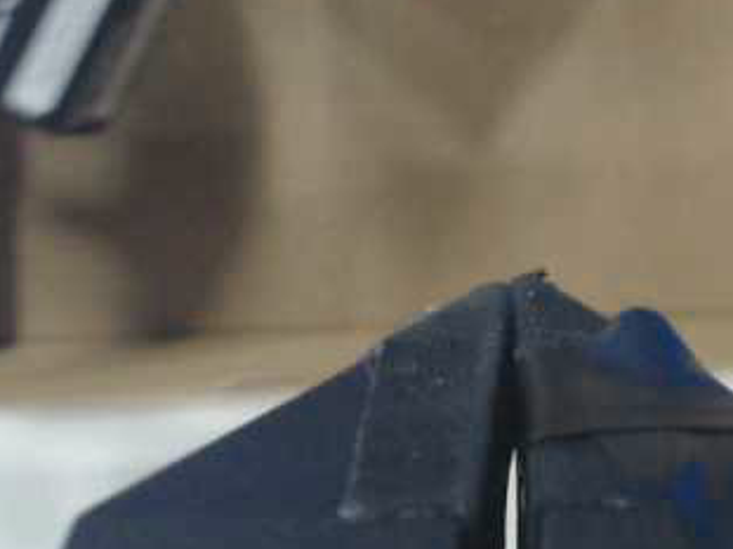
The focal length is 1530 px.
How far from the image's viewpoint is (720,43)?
14.65 inches

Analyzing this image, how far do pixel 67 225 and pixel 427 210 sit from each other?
0.290 ft

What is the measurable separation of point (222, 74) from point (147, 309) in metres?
0.061

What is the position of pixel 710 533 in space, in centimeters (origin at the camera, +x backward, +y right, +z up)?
(-8.6, 2.0, -1.5)

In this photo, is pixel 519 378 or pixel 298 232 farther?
pixel 298 232

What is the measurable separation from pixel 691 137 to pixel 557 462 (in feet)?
0.931

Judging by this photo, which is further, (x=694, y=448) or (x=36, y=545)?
(x=36, y=545)

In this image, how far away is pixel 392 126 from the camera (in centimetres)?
37.6

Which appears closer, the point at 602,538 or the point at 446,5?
the point at 602,538

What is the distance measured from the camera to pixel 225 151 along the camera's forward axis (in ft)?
1.240

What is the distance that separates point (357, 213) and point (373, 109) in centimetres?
2.6

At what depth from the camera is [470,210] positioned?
37.7cm

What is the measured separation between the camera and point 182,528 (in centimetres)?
8.8

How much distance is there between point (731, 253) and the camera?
37.6 cm

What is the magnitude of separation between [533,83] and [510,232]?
37 millimetres

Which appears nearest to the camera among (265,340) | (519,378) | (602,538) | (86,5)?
(602,538)

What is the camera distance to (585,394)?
0.370ft

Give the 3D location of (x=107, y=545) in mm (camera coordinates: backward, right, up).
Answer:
(-85, -14, -15)

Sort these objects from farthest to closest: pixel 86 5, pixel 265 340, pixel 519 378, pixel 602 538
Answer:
pixel 265 340
pixel 86 5
pixel 519 378
pixel 602 538

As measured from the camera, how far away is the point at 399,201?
37.8cm

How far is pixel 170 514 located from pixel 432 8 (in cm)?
29.6

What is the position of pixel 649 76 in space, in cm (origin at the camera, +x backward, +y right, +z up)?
(-37.3, 6.9, 4.9)

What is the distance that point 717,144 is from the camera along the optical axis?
37.4cm
